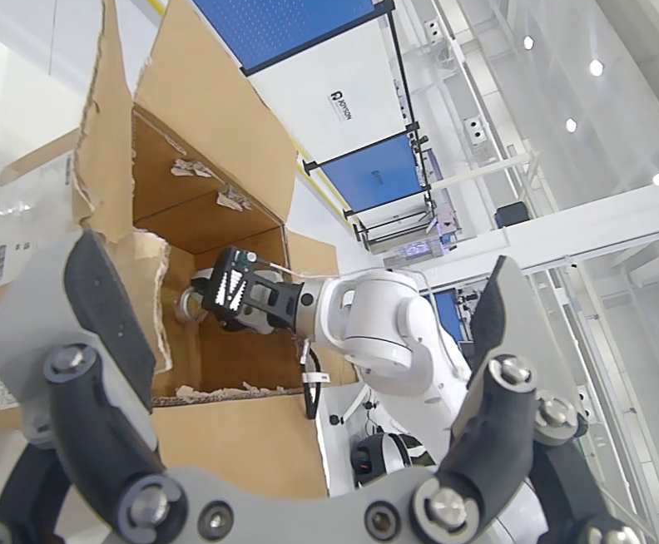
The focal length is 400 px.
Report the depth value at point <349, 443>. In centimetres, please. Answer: That's 291.9 cm.
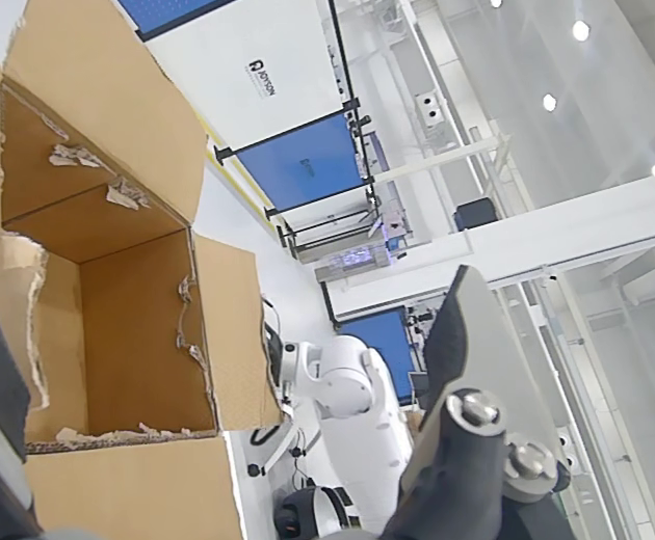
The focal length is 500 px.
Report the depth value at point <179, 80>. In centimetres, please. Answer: That's 289.3 cm.
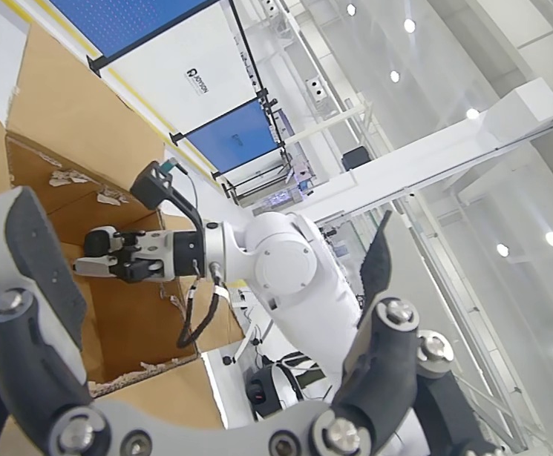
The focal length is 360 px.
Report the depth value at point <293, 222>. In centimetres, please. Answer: That's 45.3 cm.
